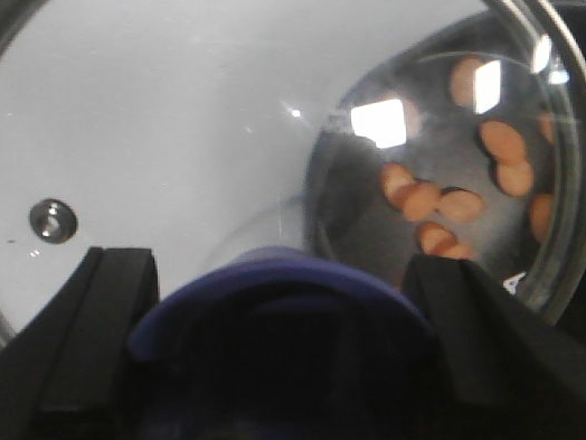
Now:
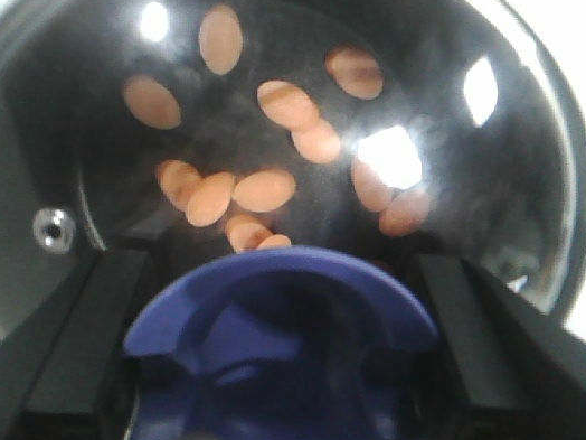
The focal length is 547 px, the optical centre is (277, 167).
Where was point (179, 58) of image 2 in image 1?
[425, 86]
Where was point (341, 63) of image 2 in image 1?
[546, 119]
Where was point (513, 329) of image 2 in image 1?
on the gripper
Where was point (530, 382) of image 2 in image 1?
on the gripper
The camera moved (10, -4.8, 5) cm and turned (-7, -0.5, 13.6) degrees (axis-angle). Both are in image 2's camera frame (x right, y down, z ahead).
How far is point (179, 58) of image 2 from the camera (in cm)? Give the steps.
In image 1: (425, 86)
Lens distortion: small
With the camera's turn undone = (425, 86) rotated by (7, 0.5, -13.6) degrees = (403, -18)
Parallax in x = 403 - 179 = 224 px
Pixels from centre = 403 - 277 = 126 px
Depth = (focal length * move right - pixels from centre * move ahead) / parallax = (547 * 10 - 126 * 5) / 224 = (5470 - 630) / 224 = 4840 / 224 = 21.6 cm
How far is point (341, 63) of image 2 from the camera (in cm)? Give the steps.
In image 1: (546, 119)
Lens distortion: small
With the camera's turn undone = (546, 119) rotated by (7, 0.5, -13.6) degrees = (531, -14)
Parallax in x = 531 - 341 = 190 px
Pixels from centre = 531 - 277 = 254 px
Depth = (focal length * move right - pixels from centre * move ahead) / parallax = (547 * 10 - 254 * 5) / 190 = (5470 - 1270) / 190 = 4200 / 190 = 22.1 cm
